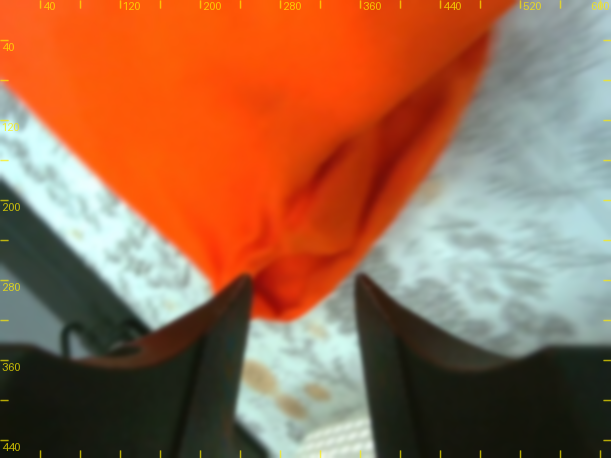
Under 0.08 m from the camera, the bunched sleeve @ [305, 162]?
Nope
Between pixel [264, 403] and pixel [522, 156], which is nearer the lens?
Pixel [522, 156]
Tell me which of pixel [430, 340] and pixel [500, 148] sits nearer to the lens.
Pixel [430, 340]
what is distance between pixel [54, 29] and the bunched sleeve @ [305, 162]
~0.175 m
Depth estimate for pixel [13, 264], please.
~0.380 m
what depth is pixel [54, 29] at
~0.215 m
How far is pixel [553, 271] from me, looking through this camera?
~0.183 m
